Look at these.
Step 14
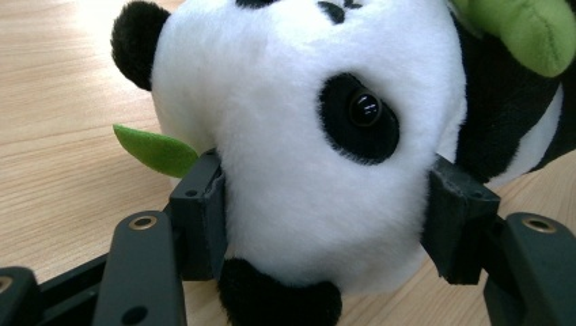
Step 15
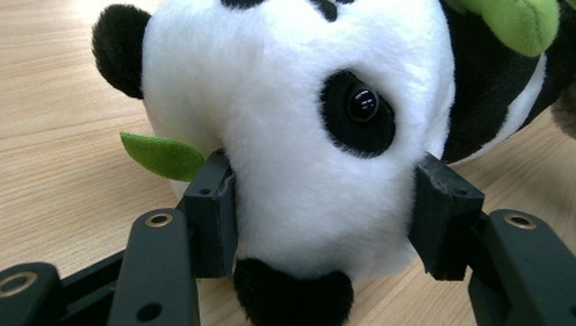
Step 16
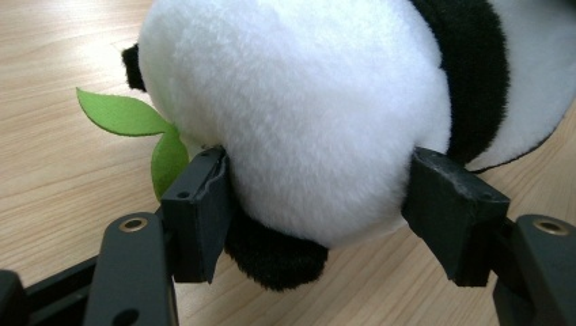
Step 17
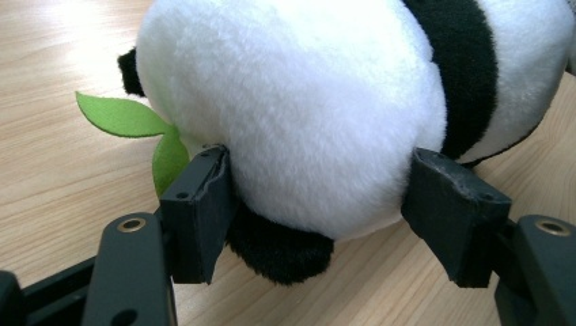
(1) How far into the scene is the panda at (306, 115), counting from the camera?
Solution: 3.7 inches.
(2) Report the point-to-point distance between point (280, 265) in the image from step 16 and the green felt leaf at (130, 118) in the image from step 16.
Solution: 3.1 inches.
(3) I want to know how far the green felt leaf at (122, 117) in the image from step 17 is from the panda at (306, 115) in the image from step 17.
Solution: 3.3 inches.
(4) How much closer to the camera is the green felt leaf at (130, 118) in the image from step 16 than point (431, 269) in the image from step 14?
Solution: 2.0 inches.
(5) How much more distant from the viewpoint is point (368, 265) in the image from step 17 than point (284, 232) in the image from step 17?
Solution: 2.7 inches.
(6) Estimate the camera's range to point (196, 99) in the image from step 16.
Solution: 4.3 inches.
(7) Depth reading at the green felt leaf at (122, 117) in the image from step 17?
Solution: 5.0 inches.
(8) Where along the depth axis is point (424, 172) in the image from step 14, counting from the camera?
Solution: 3.1 inches.
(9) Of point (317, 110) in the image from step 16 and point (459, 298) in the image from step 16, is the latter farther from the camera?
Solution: Yes.
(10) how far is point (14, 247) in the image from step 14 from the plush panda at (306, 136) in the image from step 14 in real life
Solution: 5.1 inches.
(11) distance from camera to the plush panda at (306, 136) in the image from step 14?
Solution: 2.8 inches.
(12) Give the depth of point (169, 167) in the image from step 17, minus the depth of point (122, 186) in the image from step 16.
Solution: -1.4 inches.
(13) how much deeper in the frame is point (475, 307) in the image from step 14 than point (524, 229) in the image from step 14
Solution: 3.7 inches.
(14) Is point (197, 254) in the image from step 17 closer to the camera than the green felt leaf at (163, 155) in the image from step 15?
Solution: Yes.
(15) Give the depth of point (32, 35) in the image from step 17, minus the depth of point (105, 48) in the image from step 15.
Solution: 5.1 inches.
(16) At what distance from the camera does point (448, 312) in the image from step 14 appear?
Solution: 5.8 inches.
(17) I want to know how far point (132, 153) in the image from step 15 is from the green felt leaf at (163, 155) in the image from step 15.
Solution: 0.6 inches.
